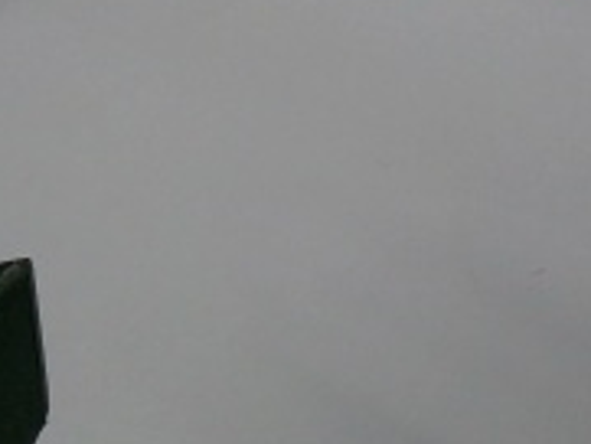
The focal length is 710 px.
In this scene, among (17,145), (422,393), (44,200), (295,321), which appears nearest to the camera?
(422,393)

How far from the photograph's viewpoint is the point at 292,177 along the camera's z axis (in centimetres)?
29.5

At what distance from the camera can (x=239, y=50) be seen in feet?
1.20

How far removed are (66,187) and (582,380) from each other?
0.699 feet

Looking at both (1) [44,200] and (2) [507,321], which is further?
(1) [44,200]

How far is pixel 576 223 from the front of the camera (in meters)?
0.27

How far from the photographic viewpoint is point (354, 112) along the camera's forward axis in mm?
322

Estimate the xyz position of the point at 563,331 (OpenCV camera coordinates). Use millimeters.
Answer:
(88, 36, 232)

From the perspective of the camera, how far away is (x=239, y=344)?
23.8cm

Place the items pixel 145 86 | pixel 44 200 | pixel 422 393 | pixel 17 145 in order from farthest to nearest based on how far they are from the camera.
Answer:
pixel 145 86 → pixel 17 145 → pixel 44 200 → pixel 422 393

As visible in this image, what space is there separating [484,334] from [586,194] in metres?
0.08

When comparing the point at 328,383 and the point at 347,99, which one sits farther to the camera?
the point at 347,99

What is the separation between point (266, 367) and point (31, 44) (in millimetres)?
248

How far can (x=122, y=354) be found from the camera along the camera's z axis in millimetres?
239

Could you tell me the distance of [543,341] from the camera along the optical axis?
9.06 inches

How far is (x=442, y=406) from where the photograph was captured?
21.6 cm

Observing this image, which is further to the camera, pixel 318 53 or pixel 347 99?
pixel 318 53

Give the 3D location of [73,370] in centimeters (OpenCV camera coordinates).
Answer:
(-7.4, 5.0, 23.5)

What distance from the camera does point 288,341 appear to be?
0.24 meters

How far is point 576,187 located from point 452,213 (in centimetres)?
5.2

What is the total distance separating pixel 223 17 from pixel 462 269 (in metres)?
0.21

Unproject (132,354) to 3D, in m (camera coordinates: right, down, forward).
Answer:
(-0.055, 0.045, 0.239)

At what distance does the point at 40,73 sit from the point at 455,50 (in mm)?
209
